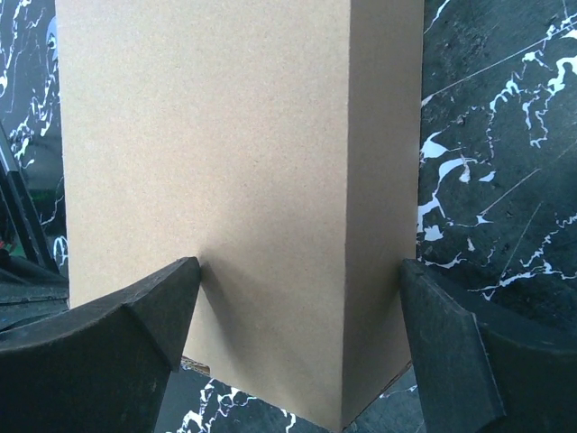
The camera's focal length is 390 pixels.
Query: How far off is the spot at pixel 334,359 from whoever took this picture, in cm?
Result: 11.9cm
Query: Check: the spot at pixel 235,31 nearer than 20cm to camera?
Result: yes
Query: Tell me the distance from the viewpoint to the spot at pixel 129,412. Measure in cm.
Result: 9.5cm
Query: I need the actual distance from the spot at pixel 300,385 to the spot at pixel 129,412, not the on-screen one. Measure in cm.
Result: 5.4cm
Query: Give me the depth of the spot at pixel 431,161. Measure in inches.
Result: 6.1in
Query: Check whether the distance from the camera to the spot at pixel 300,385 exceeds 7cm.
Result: yes
